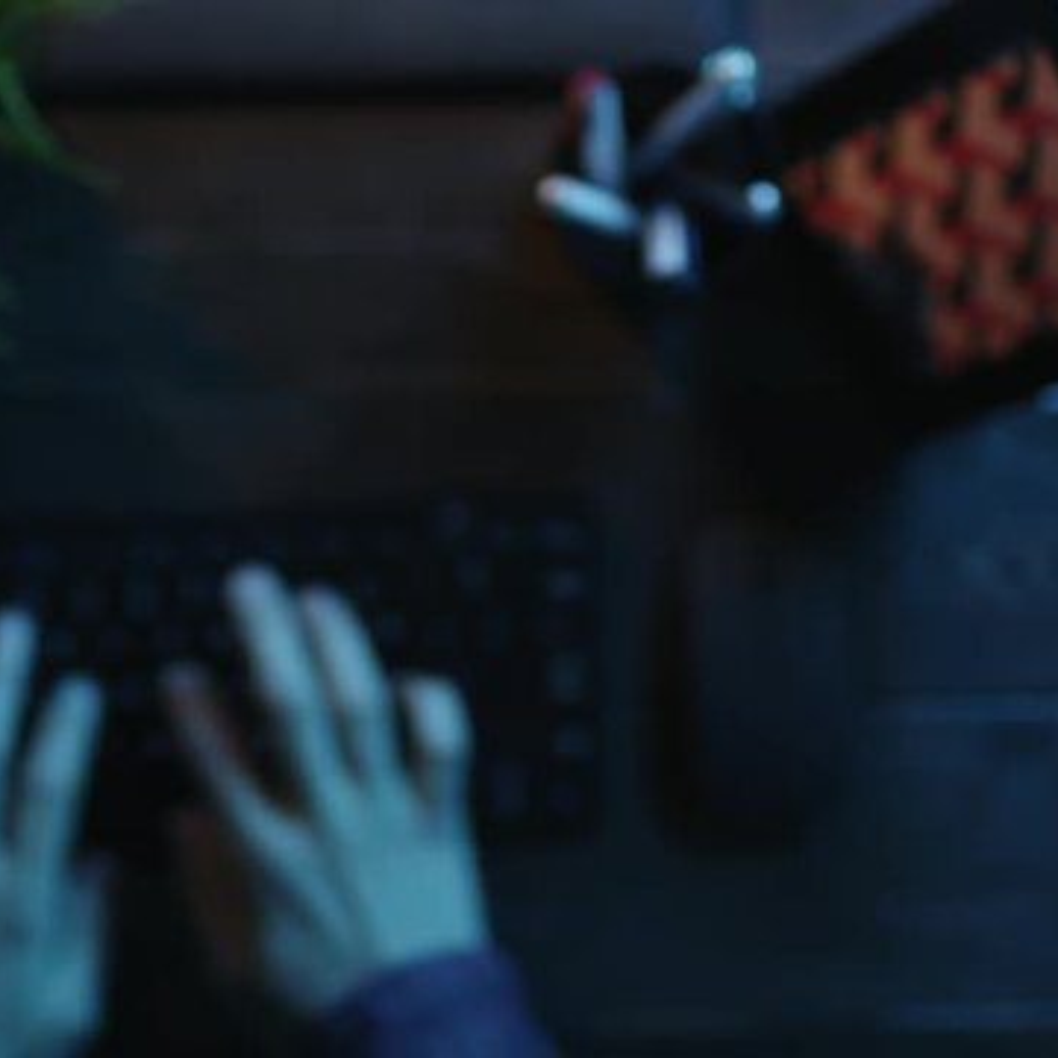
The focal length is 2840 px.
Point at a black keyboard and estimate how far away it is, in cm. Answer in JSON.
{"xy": [174, 612], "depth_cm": 119.1}
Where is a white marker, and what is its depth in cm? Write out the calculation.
Position in the image: (703, 107)
Endpoints: (636, 171), (753, 54)
Span in the image = sqrt((753 - 636)^2 + (171 - 54)^2) = 165 px
Actual span ≈ 6.4 cm
Distance from the camera = focal length * actual span / span in the image = 2840 * 6.4 / 165 = 110.2 cm
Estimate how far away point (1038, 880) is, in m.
1.24
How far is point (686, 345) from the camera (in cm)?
122.4
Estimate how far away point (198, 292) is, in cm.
121.9
